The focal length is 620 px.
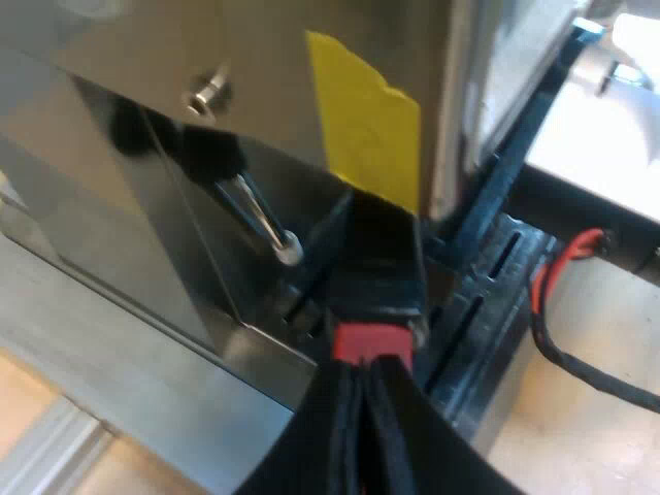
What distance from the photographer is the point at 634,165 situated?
0.223 meters

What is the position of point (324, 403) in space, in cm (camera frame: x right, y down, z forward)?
(-0.2, 2.1, 9.5)

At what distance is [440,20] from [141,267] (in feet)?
0.701

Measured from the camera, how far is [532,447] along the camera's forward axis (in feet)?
1.111

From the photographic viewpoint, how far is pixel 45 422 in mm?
336

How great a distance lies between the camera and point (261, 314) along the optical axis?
1.088ft

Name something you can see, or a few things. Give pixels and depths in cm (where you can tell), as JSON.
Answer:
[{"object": "espresso machine", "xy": [155, 62], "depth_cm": 15.9}, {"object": "handle", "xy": [376, 258]}]

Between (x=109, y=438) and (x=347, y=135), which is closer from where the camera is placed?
(x=347, y=135)

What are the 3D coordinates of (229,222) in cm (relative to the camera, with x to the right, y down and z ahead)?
(-4.9, -1.9, 28.1)

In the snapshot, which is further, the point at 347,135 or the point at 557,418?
the point at 557,418

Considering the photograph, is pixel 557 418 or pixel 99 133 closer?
pixel 99 133

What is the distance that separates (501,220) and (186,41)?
246 millimetres

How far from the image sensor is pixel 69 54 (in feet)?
0.573

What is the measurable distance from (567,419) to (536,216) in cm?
15.2

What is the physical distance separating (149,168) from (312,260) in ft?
0.451

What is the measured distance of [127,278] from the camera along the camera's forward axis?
313 mm

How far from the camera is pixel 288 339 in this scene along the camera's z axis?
1.056ft

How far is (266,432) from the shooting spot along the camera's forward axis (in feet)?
0.990
